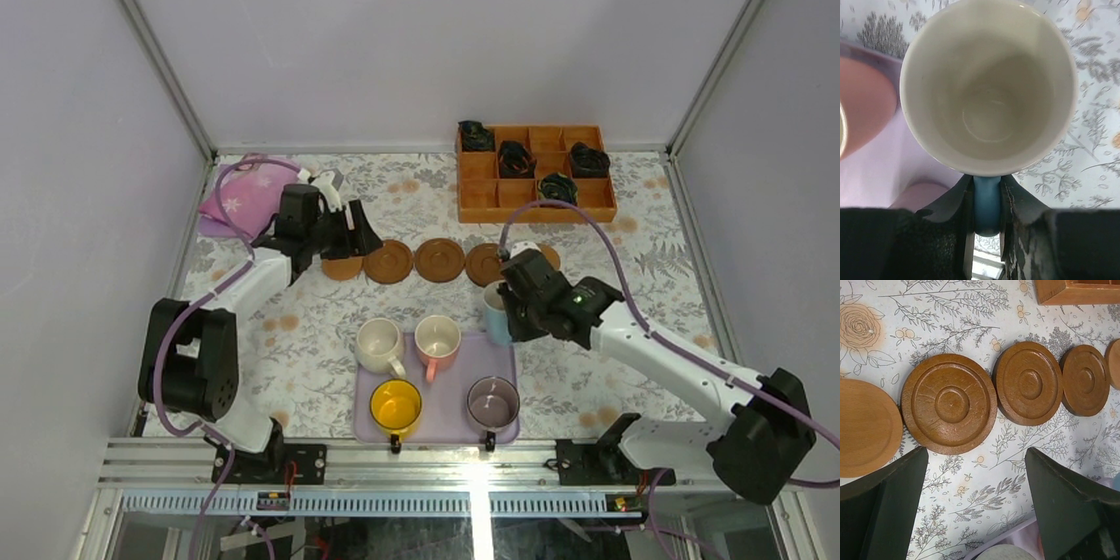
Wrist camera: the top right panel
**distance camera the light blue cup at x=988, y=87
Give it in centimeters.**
Roughly 16.9 centimeters from the viewpoint.

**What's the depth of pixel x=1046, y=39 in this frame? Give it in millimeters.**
The camera is 107 millimeters from pixel x=1046, y=39.

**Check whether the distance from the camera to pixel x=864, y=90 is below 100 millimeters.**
nope

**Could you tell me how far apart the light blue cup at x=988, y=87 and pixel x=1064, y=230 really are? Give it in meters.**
~0.147 meters

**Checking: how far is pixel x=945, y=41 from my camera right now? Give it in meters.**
About 0.116 meters.

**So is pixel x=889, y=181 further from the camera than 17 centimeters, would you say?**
yep

